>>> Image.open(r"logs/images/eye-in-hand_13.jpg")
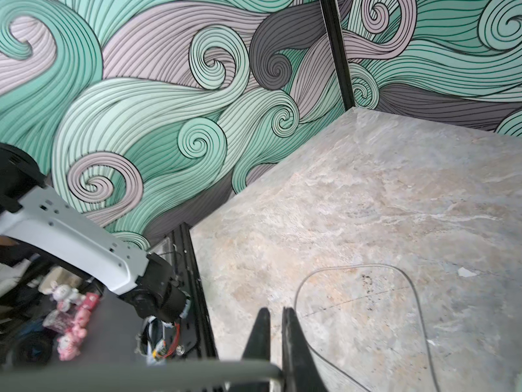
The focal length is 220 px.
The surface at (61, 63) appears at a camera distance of 51.5 centimetres.
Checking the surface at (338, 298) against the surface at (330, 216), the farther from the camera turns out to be the surface at (330, 216).
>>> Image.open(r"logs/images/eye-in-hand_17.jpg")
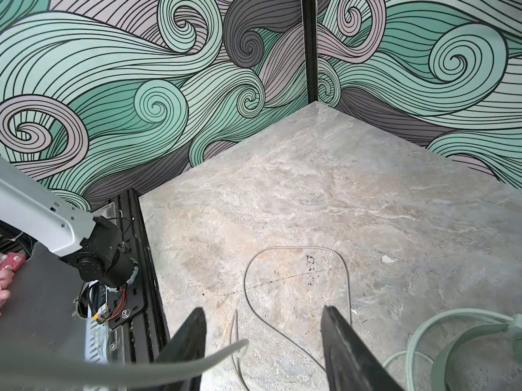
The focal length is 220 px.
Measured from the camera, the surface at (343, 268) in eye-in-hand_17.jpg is 41.3 centimetres away.
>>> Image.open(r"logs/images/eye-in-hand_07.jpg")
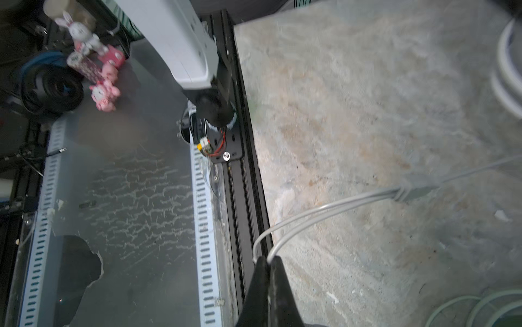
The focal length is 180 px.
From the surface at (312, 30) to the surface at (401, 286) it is 54.2 centimetres.
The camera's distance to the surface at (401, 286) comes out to 30.7 centimetres.
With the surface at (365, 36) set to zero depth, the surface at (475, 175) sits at -10.7 centimetres.
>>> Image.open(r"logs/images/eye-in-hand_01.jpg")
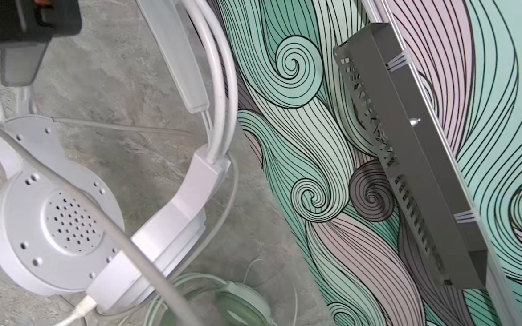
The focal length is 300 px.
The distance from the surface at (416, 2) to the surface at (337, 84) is 18.3 centimetres.
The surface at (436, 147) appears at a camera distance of 54.3 centimetres.
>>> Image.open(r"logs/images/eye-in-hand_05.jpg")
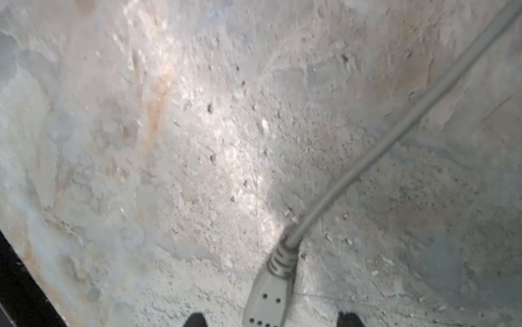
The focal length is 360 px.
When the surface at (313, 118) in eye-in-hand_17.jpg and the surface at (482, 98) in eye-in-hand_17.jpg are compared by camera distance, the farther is the surface at (313, 118) in eye-in-hand_17.jpg.
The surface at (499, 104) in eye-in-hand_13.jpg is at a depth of 43.2 centimetres.
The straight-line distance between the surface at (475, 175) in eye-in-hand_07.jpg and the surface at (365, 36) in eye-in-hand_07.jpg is 35.6 centimetres.
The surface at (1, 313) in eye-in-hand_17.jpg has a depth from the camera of 50.8 centimetres.
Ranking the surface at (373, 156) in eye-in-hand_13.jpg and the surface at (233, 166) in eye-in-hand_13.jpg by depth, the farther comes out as the surface at (233, 166) in eye-in-hand_13.jpg.
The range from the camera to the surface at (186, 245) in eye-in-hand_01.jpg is 19.5 centimetres.
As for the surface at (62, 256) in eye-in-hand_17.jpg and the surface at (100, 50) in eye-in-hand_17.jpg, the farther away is the surface at (100, 50) in eye-in-hand_17.jpg.
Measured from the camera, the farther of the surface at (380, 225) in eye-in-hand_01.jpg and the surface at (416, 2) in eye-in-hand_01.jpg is the surface at (380, 225) in eye-in-hand_01.jpg.
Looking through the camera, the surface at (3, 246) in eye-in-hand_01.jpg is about 18.4 centimetres away.
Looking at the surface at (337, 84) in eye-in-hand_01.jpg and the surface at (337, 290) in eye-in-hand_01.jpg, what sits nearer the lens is the surface at (337, 84) in eye-in-hand_01.jpg.
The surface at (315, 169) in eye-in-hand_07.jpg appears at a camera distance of 37.5 centimetres.
